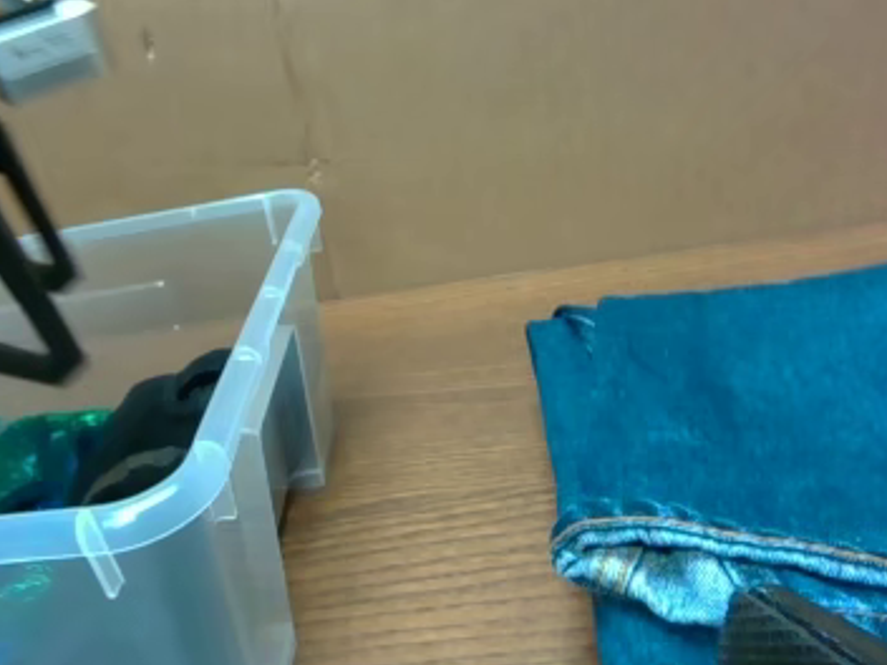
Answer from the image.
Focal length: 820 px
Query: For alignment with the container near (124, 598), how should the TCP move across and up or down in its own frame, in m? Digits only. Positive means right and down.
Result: [-0.060, 0.091]
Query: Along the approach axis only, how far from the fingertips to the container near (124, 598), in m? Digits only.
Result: 0.102
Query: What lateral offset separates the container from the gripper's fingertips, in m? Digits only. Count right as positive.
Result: -0.060
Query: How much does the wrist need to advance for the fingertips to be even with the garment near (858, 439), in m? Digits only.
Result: 0.195
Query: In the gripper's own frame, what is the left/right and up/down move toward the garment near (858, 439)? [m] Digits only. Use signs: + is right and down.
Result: [0.198, 0.097]
